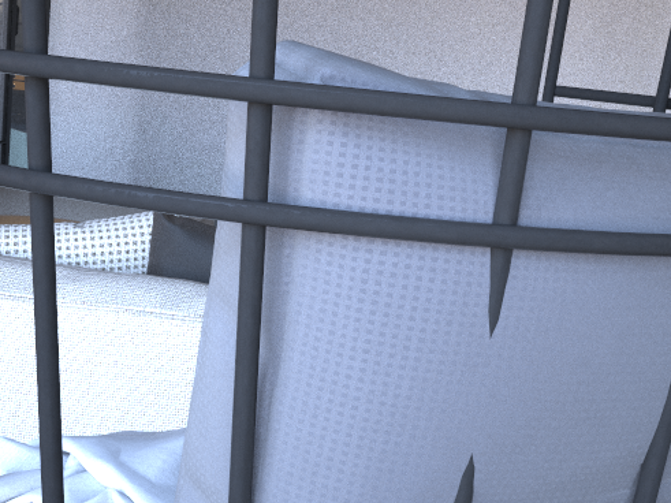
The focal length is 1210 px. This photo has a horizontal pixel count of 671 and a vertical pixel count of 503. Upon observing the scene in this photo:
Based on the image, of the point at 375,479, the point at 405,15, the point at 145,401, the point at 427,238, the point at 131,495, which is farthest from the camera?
the point at 405,15

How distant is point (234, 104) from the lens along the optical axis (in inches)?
24.0

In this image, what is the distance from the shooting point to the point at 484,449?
1.99ft

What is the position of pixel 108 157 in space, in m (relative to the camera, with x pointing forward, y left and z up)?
(7.35, 1.36, 0.56)

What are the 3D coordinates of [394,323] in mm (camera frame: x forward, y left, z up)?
(583, -28, -35)

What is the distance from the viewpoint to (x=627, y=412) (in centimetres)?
63

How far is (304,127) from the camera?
1.89 ft

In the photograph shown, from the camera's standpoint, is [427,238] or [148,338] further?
[148,338]

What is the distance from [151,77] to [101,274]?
5.46 ft

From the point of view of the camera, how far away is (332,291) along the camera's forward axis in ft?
1.92

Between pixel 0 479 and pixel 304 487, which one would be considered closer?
pixel 304 487

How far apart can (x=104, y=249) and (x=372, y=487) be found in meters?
1.85

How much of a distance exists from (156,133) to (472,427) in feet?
22.4

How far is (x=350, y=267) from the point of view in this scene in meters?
0.58

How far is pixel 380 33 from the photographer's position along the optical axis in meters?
7.06

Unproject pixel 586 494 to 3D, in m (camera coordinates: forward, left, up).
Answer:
(0.65, -0.14, -0.13)

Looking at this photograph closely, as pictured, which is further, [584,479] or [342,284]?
[584,479]

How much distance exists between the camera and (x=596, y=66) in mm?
6952

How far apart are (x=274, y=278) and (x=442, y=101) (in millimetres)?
126

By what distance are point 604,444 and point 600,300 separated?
0.28 ft

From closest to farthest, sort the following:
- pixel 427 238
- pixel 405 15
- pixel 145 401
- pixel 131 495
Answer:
pixel 427 238
pixel 131 495
pixel 145 401
pixel 405 15

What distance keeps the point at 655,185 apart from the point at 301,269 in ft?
0.62

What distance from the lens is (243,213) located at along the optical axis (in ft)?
1.86
